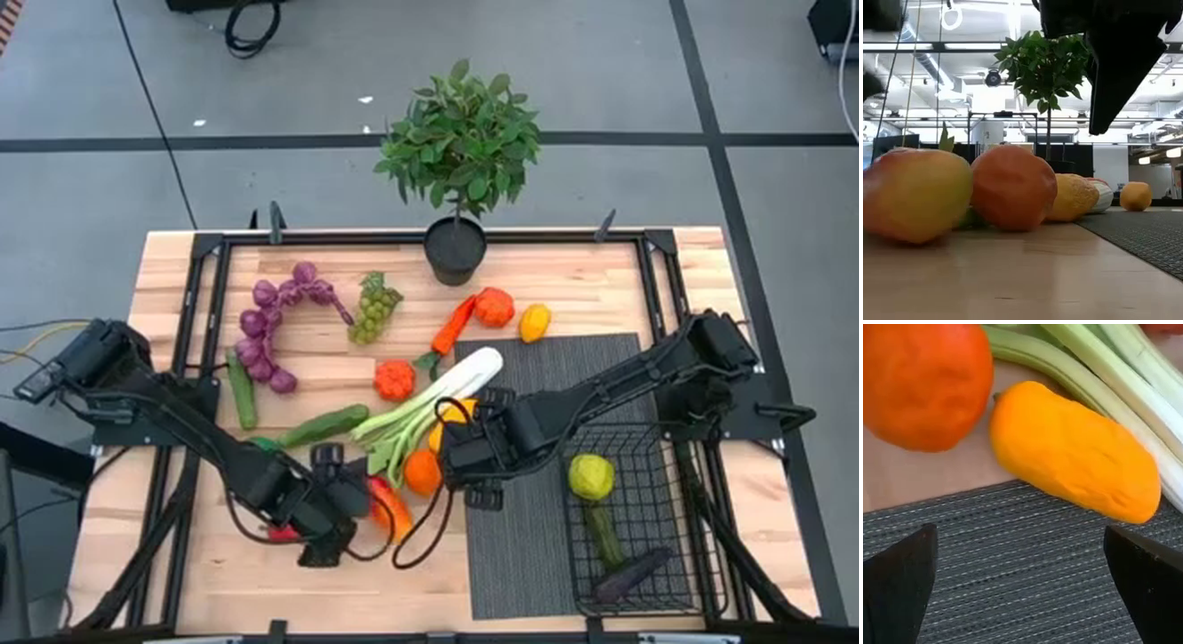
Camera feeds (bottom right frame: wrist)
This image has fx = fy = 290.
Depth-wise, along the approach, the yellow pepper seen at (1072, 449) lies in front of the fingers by 2 in.
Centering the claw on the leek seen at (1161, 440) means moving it 4 in right and 1 in up.
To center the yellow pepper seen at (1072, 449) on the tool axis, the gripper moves 1 in right and 1 in up.
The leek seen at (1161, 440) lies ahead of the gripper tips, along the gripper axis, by 4 in.
